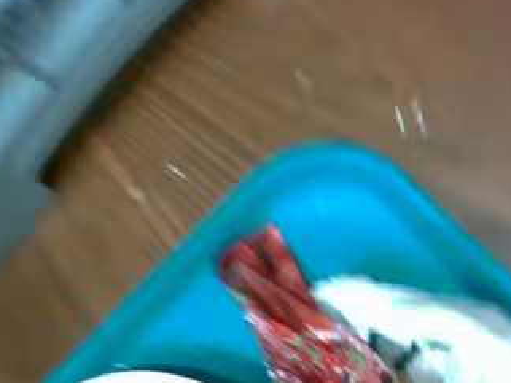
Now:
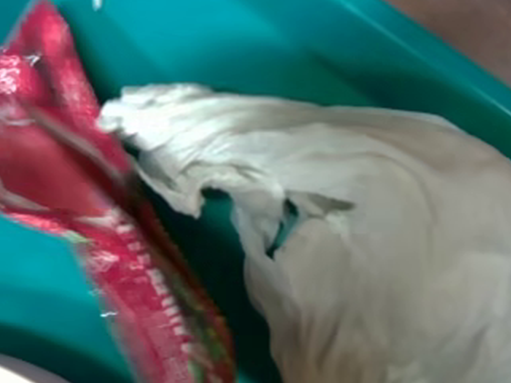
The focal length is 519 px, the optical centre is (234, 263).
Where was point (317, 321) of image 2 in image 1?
out of view
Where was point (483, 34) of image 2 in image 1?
out of view
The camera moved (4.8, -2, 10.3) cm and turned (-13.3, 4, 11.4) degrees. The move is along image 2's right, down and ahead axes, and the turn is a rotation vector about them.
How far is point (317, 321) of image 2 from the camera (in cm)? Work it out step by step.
Match in image 1: out of view, so can't triangulate
Depth: about 9.6 cm
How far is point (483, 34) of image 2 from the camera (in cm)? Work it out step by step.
Match in image 1: out of view, so can't triangulate
Depth: about 11.8 cm
